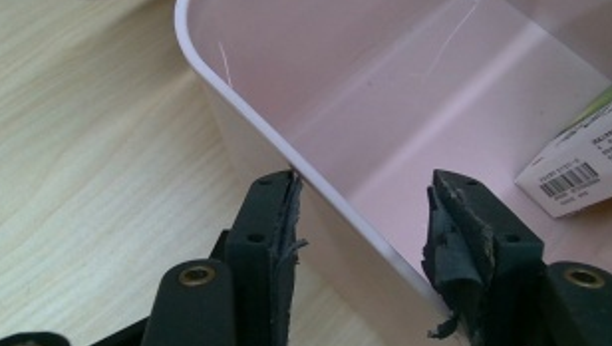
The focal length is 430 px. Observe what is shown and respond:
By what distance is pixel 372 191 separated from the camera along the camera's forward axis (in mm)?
227

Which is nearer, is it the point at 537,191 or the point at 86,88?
the point at 537,191

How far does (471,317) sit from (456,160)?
17.2cm

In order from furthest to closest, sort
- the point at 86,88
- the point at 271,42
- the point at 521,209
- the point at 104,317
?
the point at 86,88, the point at 521,209, the point at 104,317, the point at 271,42

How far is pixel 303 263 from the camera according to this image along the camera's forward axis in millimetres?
215

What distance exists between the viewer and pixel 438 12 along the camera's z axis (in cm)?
26.9

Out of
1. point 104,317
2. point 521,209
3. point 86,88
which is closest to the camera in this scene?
point 104,317

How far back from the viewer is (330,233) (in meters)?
0.107

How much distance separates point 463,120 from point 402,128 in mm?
37

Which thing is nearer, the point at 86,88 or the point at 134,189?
the point at 134,189

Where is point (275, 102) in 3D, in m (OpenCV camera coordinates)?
(-0.015, -0.035, 0.214)

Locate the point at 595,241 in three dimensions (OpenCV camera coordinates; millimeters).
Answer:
(149, 35, 213)

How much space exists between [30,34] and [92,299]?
0.535 ft

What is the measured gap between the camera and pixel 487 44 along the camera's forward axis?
0.262m

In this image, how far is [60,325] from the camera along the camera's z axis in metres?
0.204

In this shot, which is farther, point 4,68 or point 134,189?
point 4,68

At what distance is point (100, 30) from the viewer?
26.3 centimetres

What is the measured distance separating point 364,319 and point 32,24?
10.04 inches

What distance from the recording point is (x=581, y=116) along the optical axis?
0.224 m

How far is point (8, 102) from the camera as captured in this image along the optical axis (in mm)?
245

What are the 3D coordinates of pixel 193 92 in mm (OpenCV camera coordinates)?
(-64, -46, 249)

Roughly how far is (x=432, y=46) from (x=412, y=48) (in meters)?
0.013

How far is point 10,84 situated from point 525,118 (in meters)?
0.294
